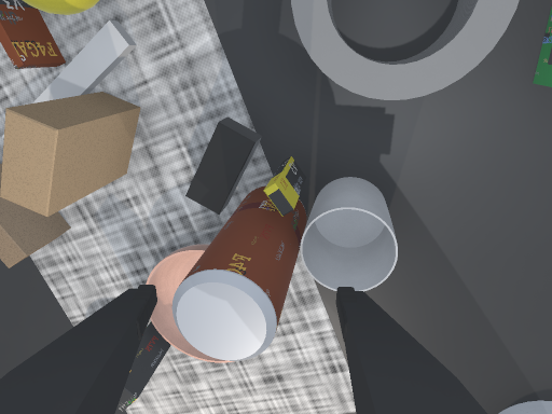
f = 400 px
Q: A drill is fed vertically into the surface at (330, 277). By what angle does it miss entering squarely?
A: approx. 89°
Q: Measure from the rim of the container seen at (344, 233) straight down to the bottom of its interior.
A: approx. 2 inches
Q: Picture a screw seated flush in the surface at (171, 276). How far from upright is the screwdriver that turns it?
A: approx. 41°
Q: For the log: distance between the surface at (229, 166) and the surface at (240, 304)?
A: approx. 5 inches
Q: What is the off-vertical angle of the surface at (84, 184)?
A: approx. 0°
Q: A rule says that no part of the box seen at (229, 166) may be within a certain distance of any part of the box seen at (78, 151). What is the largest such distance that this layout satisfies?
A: approx. 2 inches
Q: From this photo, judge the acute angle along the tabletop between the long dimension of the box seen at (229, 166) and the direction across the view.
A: approx. 63°
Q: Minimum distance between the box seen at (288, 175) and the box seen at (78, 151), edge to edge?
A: approx. 4 inches
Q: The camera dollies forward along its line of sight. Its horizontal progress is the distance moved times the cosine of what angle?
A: approx. 66°
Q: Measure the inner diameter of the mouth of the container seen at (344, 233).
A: approx. 2 inches
